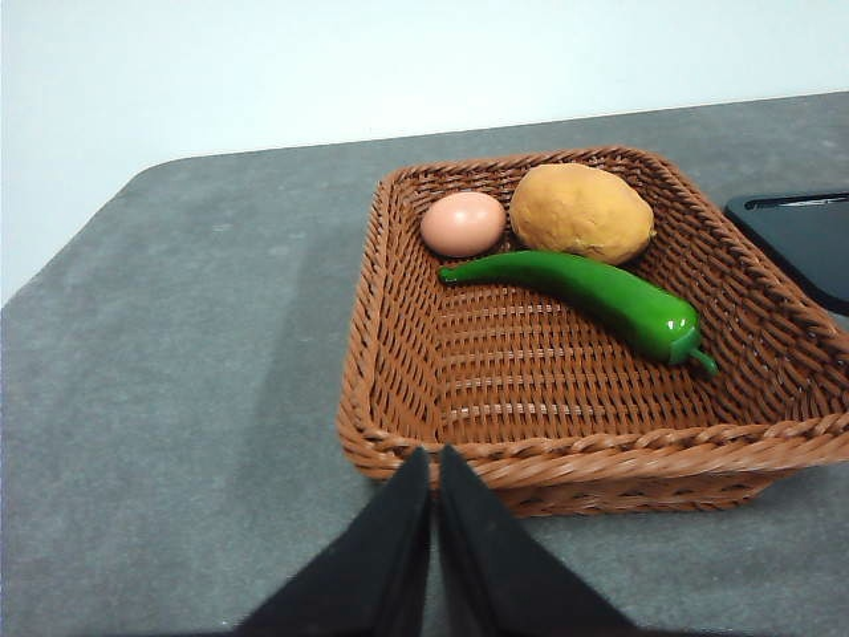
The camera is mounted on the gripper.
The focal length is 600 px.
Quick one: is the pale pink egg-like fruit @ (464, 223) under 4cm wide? no
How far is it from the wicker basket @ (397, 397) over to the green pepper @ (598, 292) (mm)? Looks like 129mm.
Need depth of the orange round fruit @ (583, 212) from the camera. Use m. Roughly 0.36m from the viewpoint.
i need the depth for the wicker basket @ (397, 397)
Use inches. About 10in.
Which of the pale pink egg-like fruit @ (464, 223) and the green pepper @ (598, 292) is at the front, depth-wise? the green pepper
